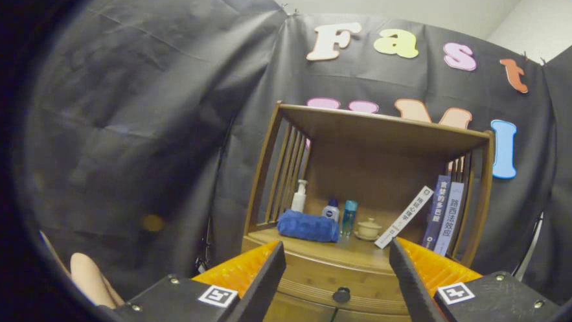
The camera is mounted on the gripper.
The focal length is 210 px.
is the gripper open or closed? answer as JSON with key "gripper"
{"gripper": "open"}

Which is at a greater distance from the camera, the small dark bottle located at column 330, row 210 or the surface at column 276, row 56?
surface at column 276, row 56

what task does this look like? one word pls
Tidying

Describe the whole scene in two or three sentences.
A small wooden shelf unit with a drawer stands in front of black sheeting decorated with colorful foam-style letters. On the shelf are a white pump bottle, a rolled or folded blue cloth, two small bottles, a small cream lidded pot and a few books, one of them leaning. Two black and orange gripper fingers with square markers reach in from the bottom of the view.

